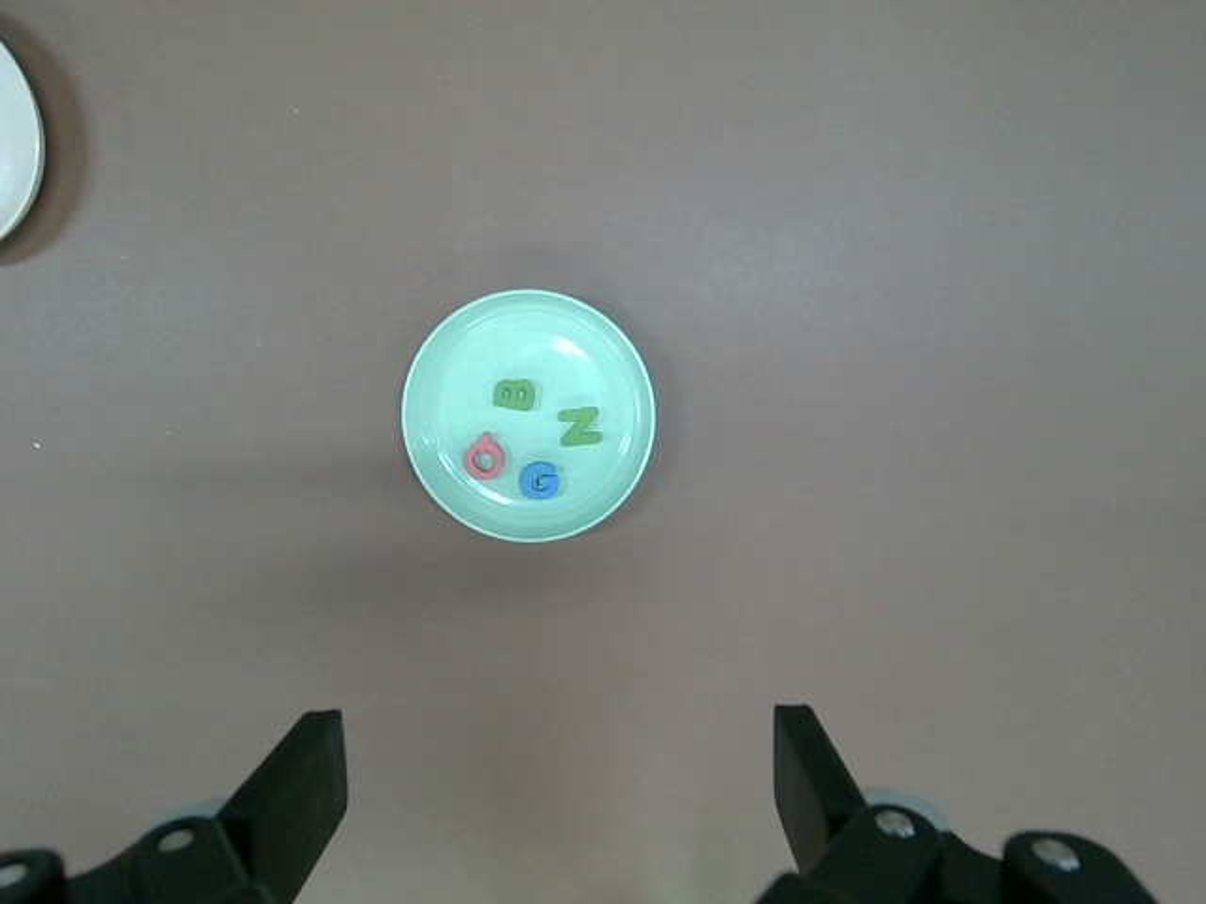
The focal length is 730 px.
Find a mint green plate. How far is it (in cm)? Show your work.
Pixel: (530, 415)
Opposite edges: (402, 416), (654, 416)
Size in pixels = 654 - 402 = 252 px
Real size: about 19.7 cm
Depth = focal length * real size / size in pixels = 730 * 19.7 / 252 = 57.1 cm
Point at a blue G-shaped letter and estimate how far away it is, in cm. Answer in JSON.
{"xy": [537, 479], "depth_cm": 59.5}
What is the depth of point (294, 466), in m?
0.605
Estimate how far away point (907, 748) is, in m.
0.631
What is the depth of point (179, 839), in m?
0.103
